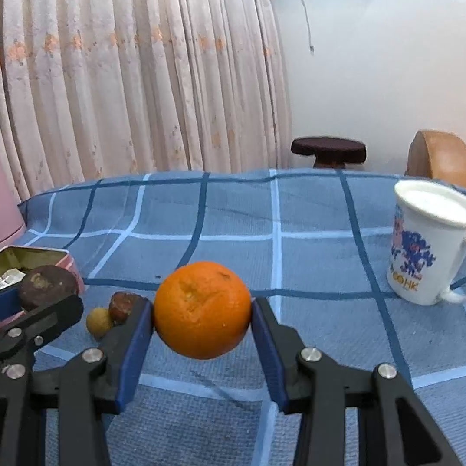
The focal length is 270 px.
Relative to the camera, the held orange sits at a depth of 4 inches.
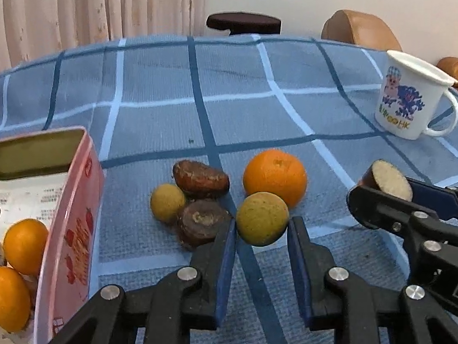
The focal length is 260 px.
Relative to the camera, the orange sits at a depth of 7 inches.
